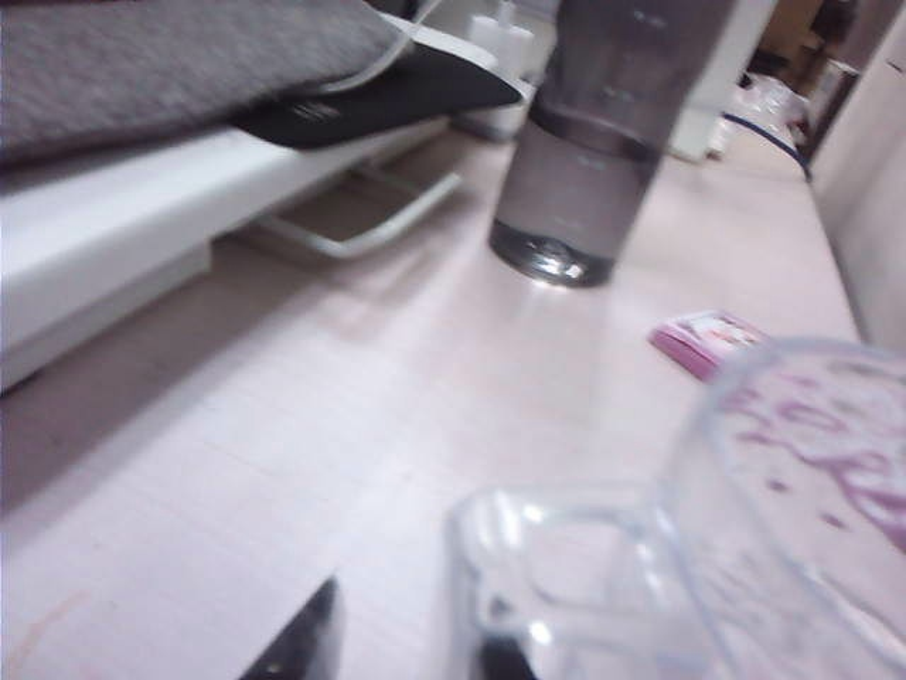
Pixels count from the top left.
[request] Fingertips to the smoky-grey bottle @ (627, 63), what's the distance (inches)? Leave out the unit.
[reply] 9.4
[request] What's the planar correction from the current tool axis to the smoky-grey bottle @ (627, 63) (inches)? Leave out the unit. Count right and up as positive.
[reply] (2.9, 2.0)
